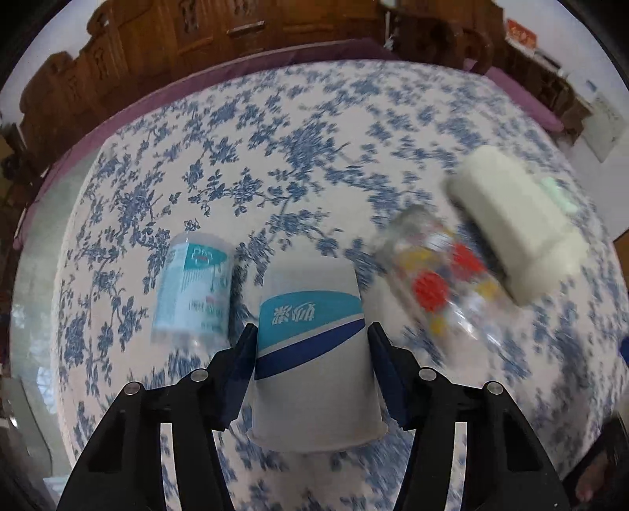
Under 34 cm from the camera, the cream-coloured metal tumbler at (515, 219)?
Yes
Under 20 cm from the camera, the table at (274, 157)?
No
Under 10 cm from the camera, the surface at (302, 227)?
No
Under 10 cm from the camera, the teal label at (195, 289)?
No
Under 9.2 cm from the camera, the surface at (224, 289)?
No
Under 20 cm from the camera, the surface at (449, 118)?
No
